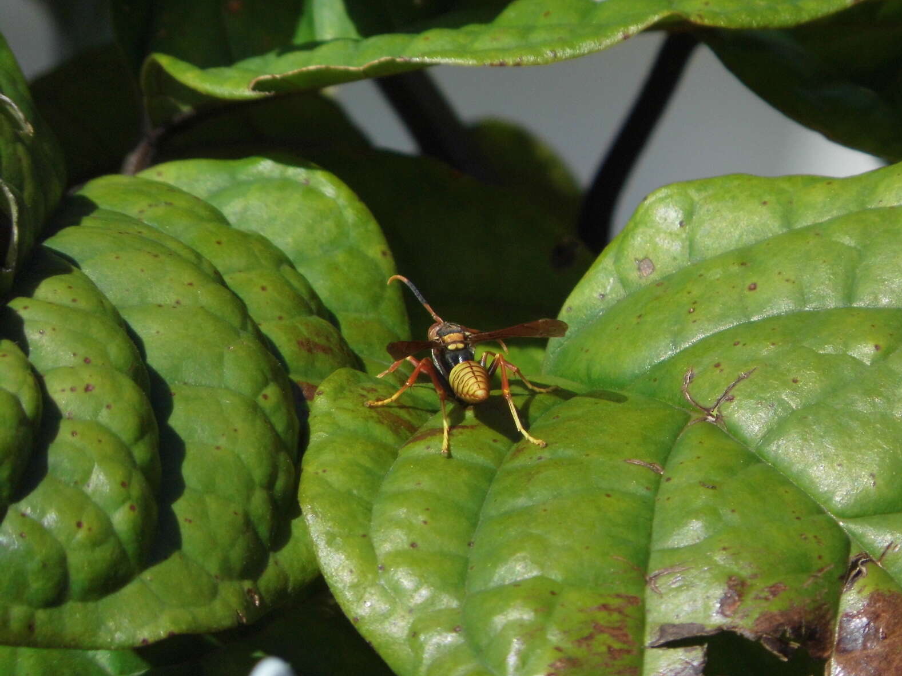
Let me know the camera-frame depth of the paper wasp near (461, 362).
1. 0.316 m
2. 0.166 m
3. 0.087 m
2
